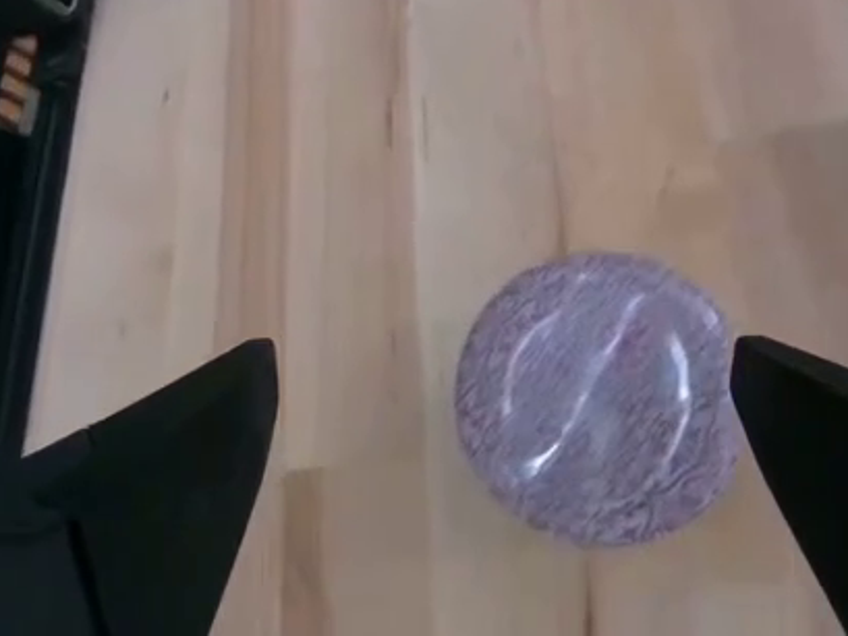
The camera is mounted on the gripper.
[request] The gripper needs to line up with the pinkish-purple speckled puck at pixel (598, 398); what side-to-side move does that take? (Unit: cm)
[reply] Right: 1.9 cm.
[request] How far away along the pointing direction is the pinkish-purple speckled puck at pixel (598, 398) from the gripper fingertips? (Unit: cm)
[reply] 2.7 cm.
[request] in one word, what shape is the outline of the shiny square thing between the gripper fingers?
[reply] round
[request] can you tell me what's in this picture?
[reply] a shiny, round, purplish speckled object sits on a pale wood surface between two black gripper fingers, with part of something black at the left edge.
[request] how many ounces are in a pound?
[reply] there are 16 ounces in a pound.
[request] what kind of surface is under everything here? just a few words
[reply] a light wooden surface
